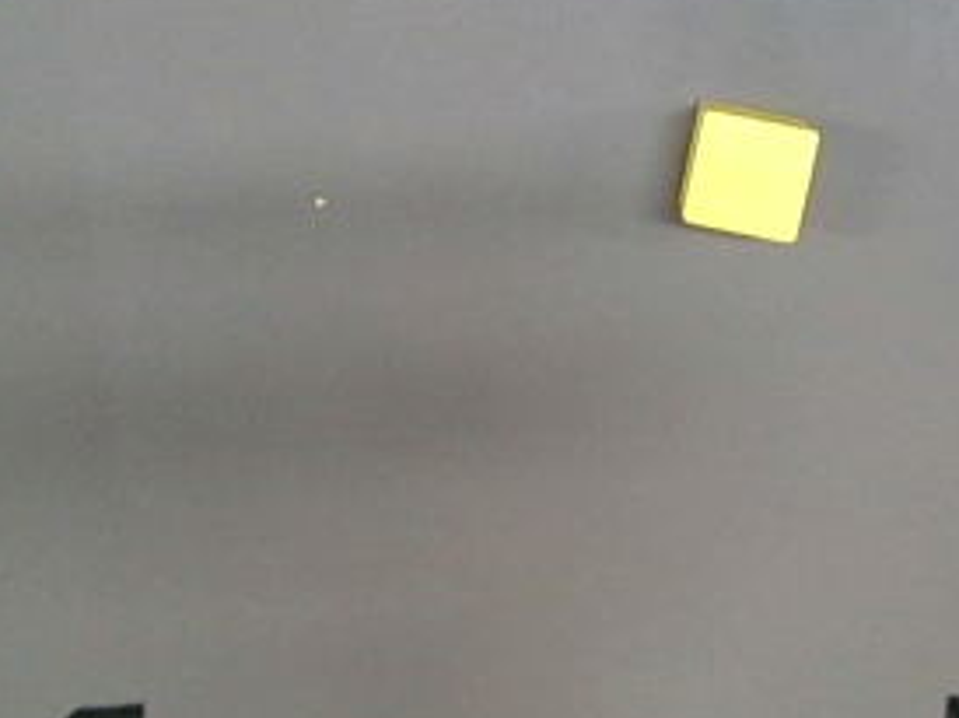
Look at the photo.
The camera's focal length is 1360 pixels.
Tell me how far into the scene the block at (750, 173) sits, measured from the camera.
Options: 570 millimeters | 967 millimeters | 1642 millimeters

570 millimeters

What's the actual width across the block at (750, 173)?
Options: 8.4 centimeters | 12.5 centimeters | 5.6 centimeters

5.6 centimeters

